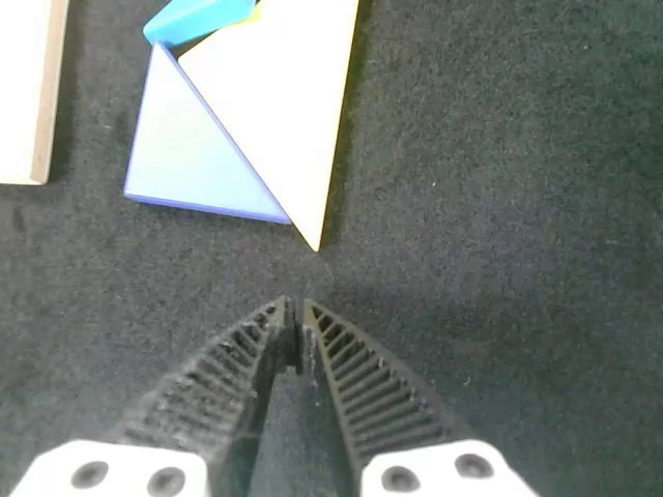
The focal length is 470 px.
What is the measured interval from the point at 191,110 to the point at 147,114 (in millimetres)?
12

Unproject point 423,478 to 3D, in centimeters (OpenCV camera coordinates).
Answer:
(1.5, 3.6, 7.2)

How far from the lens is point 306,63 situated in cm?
13.3

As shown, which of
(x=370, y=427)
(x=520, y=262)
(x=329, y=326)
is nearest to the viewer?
(x=370, y=427)

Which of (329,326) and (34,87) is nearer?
(329,326)

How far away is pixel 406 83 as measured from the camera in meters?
0.137

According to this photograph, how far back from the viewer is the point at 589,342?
127mm

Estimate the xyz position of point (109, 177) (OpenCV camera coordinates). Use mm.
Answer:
(-64, -19, 140)

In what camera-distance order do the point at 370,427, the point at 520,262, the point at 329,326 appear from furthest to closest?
the point at 520,262
the point at 329,326
the point at 370,427

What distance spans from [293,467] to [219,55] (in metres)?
0.117

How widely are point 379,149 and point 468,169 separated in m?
0.026

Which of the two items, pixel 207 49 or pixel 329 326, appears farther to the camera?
pixel 207 49

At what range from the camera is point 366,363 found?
3.81 inches

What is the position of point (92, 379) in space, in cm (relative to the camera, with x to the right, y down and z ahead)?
(-6.6, 3.9, 13.4)

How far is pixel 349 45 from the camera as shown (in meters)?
0.133

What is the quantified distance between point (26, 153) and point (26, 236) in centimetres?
2.4

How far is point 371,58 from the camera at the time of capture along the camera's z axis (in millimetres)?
138

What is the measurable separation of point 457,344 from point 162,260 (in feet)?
0.284

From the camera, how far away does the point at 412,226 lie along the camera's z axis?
0.436ft

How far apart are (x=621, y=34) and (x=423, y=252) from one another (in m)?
0.085

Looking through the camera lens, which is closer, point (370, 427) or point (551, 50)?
point (370, 427)

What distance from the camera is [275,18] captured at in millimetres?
134

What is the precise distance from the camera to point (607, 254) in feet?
0.423
